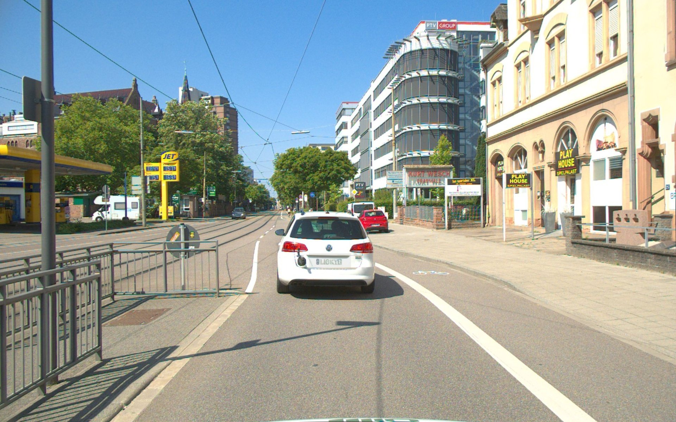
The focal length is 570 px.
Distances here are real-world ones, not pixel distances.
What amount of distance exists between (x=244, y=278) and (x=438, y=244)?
37.0 ft

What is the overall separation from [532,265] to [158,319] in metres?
9.22

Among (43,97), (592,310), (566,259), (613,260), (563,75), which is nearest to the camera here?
(43,97)

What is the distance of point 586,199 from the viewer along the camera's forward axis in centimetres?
2158

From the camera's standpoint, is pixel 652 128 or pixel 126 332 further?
pixel 652 128

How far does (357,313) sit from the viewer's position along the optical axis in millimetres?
8268

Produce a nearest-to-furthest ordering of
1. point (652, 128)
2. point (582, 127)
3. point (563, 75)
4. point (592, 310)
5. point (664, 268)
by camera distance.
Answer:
point (592, 310), point (664, 268), point (652, 128), point (582, 127), point (563, 75)

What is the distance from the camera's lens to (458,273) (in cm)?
1350

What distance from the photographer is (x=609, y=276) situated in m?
11.4

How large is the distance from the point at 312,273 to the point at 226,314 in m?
1.51

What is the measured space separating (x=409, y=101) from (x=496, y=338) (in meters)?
65.4

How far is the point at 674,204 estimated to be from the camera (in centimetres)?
1593

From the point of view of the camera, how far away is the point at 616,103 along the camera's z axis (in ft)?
61.9

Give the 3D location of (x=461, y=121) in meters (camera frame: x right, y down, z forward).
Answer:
(15.64, -10.93, 75.53)

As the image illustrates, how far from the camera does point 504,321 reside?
25.4ft

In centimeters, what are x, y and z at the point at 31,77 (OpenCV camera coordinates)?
(-264, -105, 482)

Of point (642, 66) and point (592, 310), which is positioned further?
point (642, 66)

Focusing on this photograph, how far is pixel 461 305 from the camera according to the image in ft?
29.5

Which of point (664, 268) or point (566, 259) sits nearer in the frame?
point (664, 268)

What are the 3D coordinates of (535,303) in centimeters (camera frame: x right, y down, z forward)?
(313, 149, 926)

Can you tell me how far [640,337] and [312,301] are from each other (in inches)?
188

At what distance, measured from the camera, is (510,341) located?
6450 millimetres

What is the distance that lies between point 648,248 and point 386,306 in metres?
6.52
